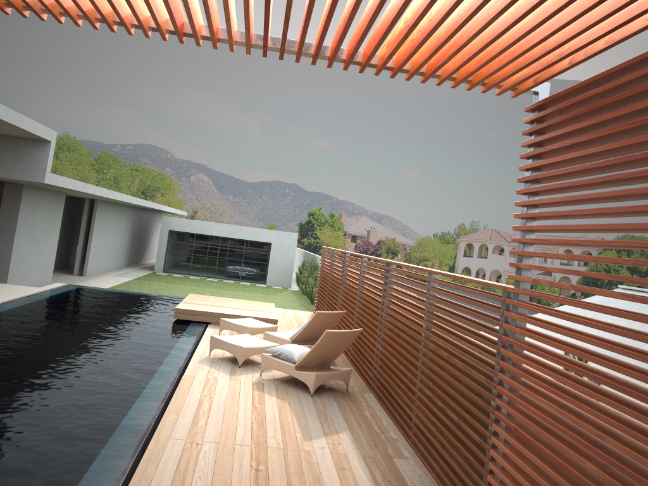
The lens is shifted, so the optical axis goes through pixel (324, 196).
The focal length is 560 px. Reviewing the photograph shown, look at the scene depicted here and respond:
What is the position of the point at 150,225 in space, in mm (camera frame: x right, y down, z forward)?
(-10261, 1751, 33154)

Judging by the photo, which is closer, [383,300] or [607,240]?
[607,240]

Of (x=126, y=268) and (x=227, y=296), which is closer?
(x=227, y=296)

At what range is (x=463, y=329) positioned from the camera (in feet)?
15.3

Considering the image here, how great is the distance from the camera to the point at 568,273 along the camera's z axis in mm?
3183

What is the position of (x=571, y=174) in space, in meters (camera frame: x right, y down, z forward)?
(1.50, -0.13, 3.40)

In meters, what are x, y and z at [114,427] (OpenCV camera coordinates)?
(-1.88, 2.08, 5.02)

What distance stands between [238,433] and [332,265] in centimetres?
725

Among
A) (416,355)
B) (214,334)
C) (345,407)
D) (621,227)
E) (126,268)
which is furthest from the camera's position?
(126,268)

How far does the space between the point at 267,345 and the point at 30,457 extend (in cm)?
418

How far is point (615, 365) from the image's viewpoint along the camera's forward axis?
2.68 metres

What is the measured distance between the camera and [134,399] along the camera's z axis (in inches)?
230

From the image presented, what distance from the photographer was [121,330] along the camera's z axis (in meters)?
9.29

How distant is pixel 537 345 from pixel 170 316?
8.90 meters

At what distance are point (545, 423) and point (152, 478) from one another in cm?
280

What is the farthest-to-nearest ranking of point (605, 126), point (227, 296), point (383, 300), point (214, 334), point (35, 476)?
point (227, 296), point (214, 334), point (383, 300), point (35, 476), point (605, 126)

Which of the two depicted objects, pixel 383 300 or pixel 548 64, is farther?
pixel 383 300

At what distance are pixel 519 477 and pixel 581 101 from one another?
2301 millimetres

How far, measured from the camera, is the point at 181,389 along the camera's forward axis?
6392 millimetres

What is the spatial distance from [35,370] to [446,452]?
4.67 metres

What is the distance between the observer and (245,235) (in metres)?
28.1

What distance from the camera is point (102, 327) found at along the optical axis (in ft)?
30.6

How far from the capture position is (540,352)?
3363mm
